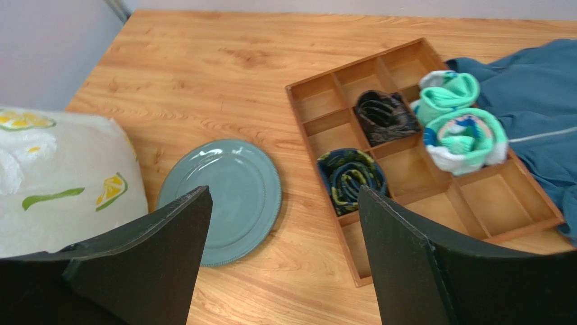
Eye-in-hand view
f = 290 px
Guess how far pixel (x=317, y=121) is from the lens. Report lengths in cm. Approx. 48.4 cm
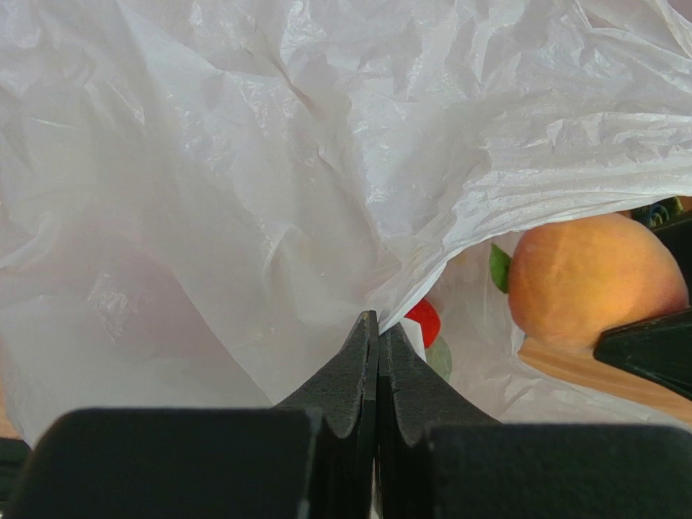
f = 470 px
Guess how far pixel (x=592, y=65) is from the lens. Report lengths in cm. Approx. 16.9 cm
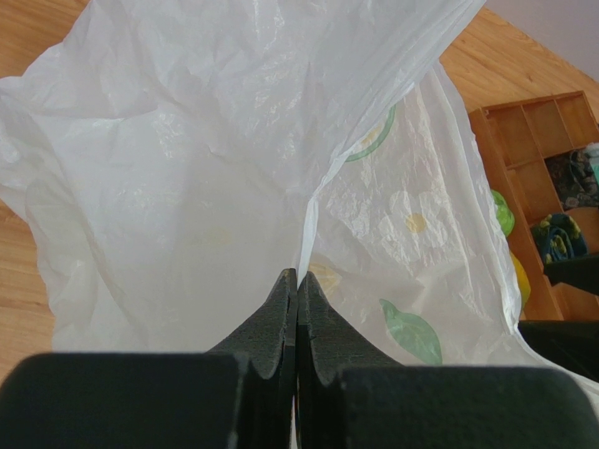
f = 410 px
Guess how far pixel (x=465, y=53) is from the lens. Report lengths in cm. Approx. 62.8 cm
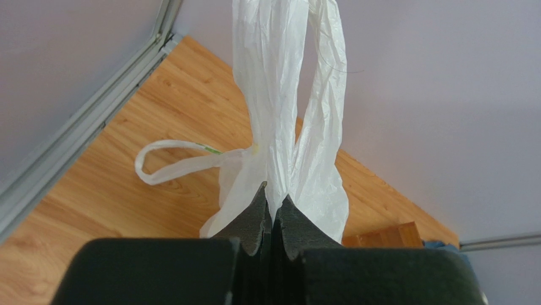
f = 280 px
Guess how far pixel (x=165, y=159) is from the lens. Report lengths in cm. Approx. 49.3 cm
